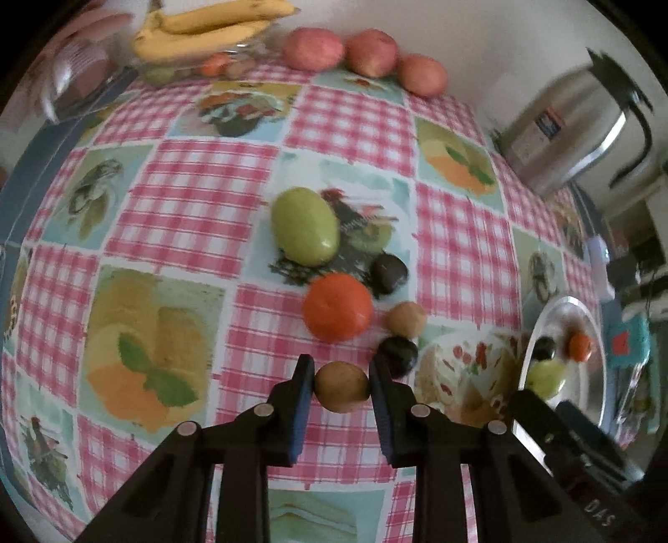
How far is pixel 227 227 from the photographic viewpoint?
0.531ft

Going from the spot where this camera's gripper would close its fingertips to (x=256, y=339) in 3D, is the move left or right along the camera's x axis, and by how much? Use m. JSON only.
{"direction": "left", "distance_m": 0.050}

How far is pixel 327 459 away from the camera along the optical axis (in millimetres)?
136

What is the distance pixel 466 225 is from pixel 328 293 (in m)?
0.157

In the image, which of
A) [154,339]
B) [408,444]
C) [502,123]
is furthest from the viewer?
[502,123]

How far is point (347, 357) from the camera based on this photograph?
0.157 metres

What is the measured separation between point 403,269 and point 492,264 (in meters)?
0.109

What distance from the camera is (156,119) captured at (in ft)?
0.557

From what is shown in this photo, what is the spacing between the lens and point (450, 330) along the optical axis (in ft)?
0.584

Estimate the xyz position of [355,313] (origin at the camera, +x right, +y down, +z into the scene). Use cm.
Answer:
(0.9, 1.0, 13.4)

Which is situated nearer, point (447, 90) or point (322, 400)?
point (322, 400)

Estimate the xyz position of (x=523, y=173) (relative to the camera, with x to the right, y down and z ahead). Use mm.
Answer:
(257, -167, 259)

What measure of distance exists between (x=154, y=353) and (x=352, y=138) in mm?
235

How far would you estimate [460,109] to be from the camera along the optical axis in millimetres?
284

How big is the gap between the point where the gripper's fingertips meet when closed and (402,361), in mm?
40

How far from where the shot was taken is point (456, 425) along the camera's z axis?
0.067 metres

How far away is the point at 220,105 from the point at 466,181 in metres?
0.268

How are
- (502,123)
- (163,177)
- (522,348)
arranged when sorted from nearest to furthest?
1. (163,177)
2. (522,348)
3. (502,123)

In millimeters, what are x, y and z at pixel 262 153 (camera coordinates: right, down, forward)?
(-63, -116, 183)

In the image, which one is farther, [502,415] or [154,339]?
[502,415]

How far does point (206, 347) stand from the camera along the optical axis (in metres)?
0.140

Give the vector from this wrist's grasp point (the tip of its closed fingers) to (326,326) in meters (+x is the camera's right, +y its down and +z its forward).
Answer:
(-0.006, -0.018, 0.003)

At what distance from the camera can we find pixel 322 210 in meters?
0.142

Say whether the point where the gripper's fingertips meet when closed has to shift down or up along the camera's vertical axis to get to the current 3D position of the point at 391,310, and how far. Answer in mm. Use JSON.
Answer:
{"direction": "up", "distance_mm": 24}

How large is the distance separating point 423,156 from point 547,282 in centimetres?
19.9

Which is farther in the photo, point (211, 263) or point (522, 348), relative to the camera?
point (522, 348)

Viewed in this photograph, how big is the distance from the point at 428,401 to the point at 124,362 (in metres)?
0.211
